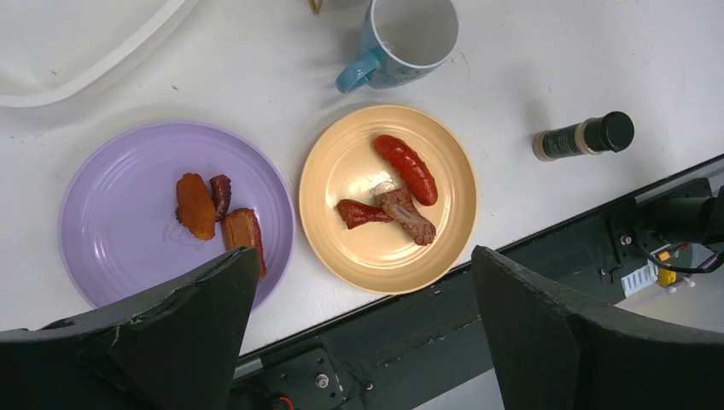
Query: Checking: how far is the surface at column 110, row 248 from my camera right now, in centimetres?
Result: Roughly 33.4 centimetres from the viewpoint.
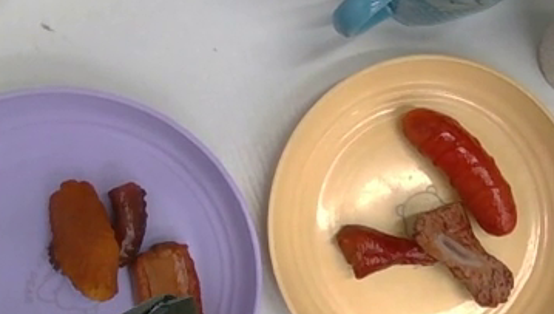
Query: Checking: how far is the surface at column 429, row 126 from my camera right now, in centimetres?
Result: Roughly 38.9 centimetres from the viewpoint.
